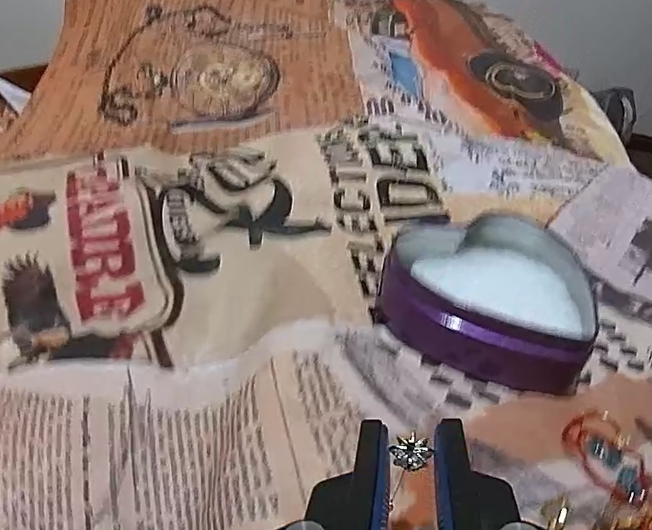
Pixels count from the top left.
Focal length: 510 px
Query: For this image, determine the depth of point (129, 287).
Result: Point (129, 287) sits about 25.2cm away.
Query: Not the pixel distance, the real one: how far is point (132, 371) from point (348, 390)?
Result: They're about 9.4cm apart.
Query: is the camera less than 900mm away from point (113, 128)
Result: yes
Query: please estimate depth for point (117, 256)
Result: It's about 26.6cm away.
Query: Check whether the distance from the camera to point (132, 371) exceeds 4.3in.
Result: yes
